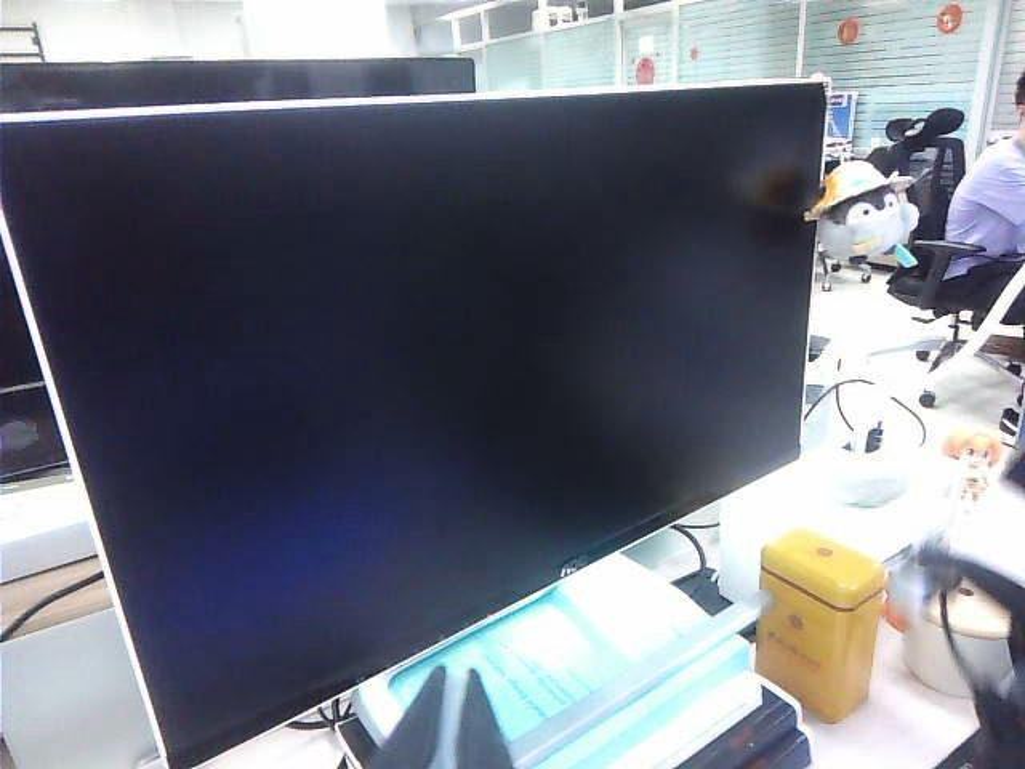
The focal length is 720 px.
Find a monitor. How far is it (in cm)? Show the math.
Pixel: (417, 385)
Endpoints: (410, 103), (433, 644)
Size in the image = √((433 - 410)² + (644 - 103)²) = 541 px
Real size ≈ 30.7 cm
Distance = focal length × real size / size in the image = 720 × 30.7 / 541 = 40.9 cm
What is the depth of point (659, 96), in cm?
42.9
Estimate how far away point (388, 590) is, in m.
0.41
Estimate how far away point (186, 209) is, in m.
0.30
